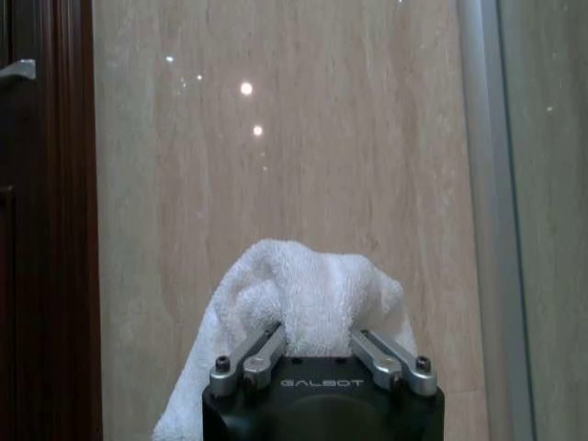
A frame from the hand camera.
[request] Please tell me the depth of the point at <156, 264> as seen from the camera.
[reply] 373mm.
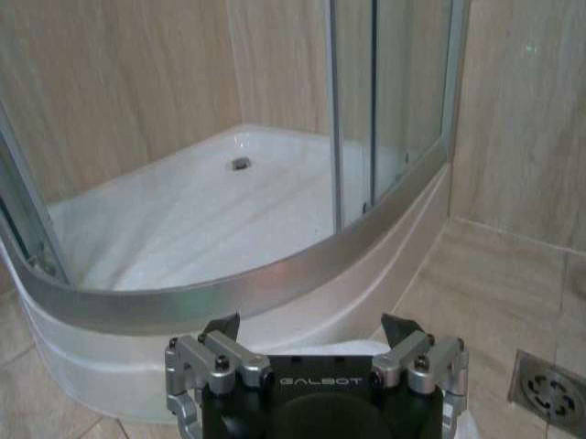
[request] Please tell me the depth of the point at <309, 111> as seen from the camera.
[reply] 1036mm.
